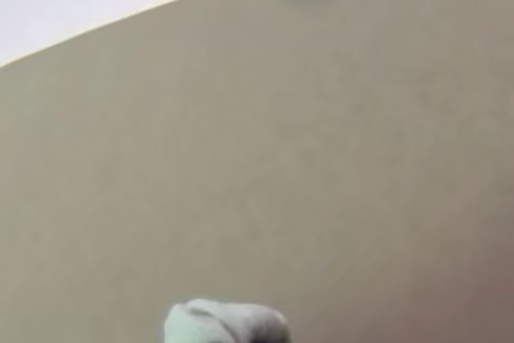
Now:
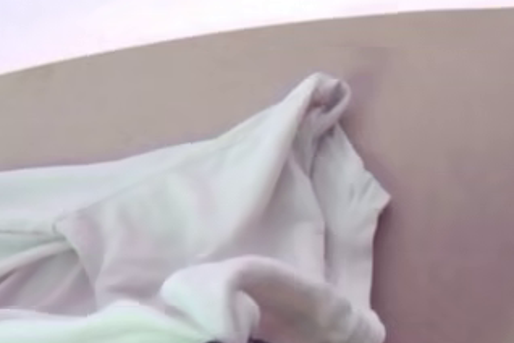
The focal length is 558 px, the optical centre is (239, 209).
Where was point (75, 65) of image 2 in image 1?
[0, 75]
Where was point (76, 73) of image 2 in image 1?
[1, 82]
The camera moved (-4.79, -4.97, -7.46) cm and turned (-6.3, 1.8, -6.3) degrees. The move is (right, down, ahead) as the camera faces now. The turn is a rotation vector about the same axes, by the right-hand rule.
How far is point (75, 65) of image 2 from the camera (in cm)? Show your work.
Same point in image 1: (0, 75)
Lens distortion: too large to triangulate
Estimated depth ≈ 48.0 cm
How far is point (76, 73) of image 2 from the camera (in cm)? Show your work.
Same point in image 1: (1, 82)
Lens distortion: too large to triangulate
Estimated depth ≈ 47.6 cm
